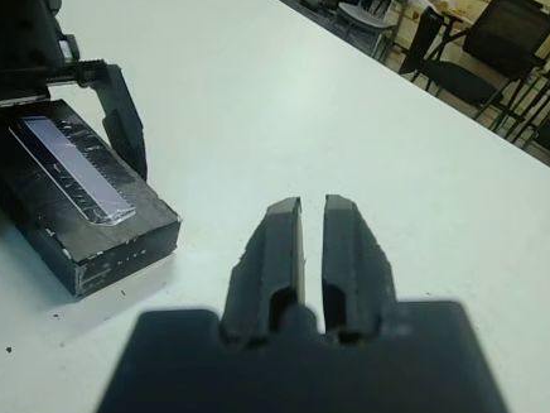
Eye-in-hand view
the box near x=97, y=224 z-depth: 179 mm
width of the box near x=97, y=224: 60 mm
